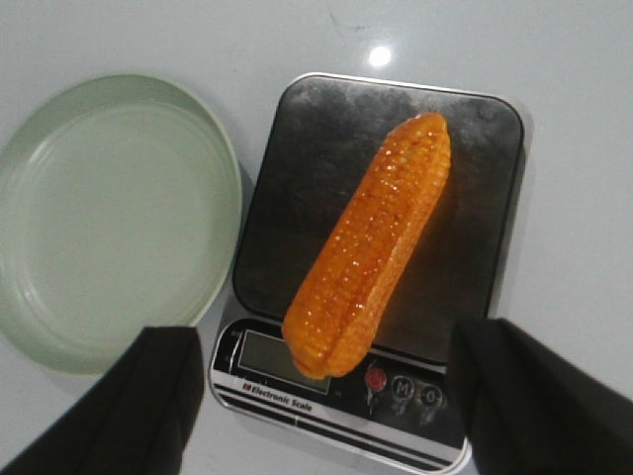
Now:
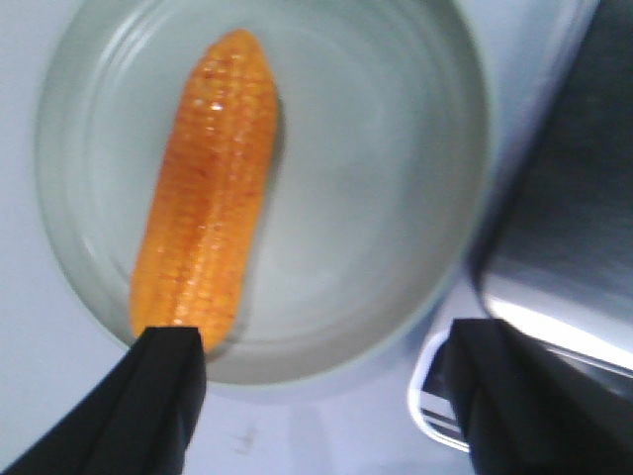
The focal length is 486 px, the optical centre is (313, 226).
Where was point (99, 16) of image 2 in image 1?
[37, 136]
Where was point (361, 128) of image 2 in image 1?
[186, 195]
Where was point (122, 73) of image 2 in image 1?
[49, 169]
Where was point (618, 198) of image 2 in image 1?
[295, 219]
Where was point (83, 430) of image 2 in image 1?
on the gripper
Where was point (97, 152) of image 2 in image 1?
[28, 218]
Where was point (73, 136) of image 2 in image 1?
[14, 207]
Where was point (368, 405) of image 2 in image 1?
hidden
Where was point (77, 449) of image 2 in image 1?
on the gripper
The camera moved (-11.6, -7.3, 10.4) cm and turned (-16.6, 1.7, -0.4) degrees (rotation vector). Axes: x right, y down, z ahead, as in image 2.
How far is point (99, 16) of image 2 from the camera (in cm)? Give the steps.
Same point in image 1: (37, 136)
Lens distortion: small
Corrected for the turn = (37, 136) rotated by (16.6, -1.7, 0.4) degrees = (-12, -28)
Shift in x = -12 - 99 = -111 px
Pixels from centre = -12 - 313 = -325 px
Depth = (focal length · move right - pixels from centre · move ahead) / shift = (486 · (-11.6) - (-325) · 10.4) / (-111) = (-5637.6 - (-3380)) / (-111) = -2257.6 / (-111) = 20.3 cm
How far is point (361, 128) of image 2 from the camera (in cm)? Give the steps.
Same point in image 1: (186, 195)
Lens distortion: small
Corrected for the turn = (186, 195) rotated by (16.6, -1.7, 0.4) degrees = (162, 45)
Shift in x = 162 - 361 = -199 px
Pixels from centre = 162 - 313 = -151 px
Depth = (focal length · move right - pixels from centre · move ahead) / shift = (486 · (-11.6) - (-151) · 10.4) / (-199) = (-5637.6 - (-1570.4)) / (-199) = -4067.2 / (-199) = 20.4 cm
